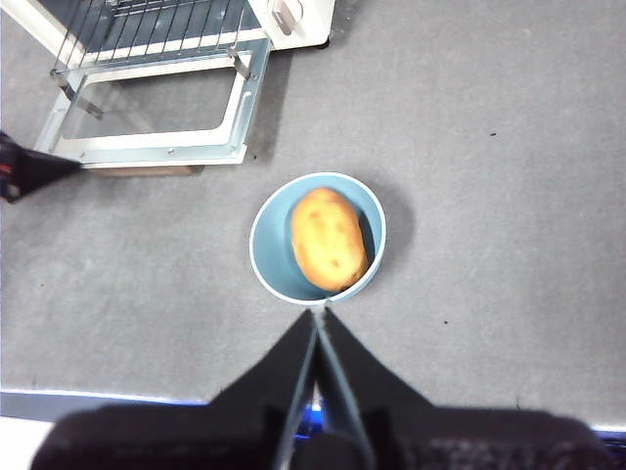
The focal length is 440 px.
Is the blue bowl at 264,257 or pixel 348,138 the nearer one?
blue bowl at 264,257

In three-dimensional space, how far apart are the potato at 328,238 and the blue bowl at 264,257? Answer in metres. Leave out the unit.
0.065

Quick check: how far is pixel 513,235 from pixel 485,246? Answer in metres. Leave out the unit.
0.024

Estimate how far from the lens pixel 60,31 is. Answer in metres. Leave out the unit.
0.543

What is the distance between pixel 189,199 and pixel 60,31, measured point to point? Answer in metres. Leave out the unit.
0.274

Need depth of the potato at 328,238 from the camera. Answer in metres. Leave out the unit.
0.364

